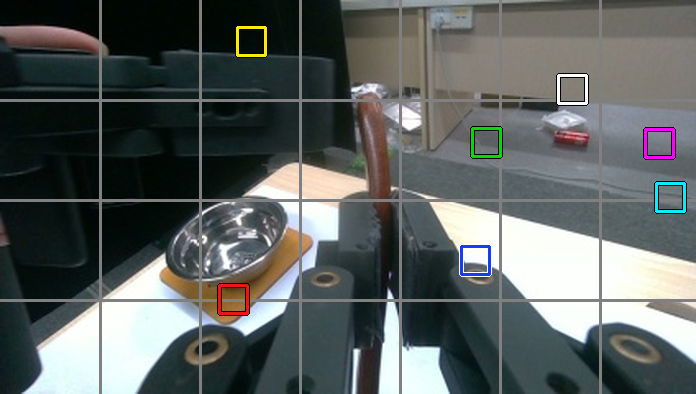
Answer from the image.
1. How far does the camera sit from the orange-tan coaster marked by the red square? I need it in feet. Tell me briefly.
About 1.2 feet from the camera.
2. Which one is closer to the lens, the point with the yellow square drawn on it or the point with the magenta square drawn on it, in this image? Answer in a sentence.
The point with the yellow square drawn on it is nearer.
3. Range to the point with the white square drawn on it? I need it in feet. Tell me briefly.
4.4 feet from the camera.
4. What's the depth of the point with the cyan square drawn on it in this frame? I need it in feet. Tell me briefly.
4.4 feet.
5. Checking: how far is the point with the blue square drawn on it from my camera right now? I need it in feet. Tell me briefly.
Maybe 1.2 feet.
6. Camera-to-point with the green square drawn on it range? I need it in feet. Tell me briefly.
Around 6.1 feet.
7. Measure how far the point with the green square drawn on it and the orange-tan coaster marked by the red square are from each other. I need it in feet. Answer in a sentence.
They're about 5.7 feet apart.
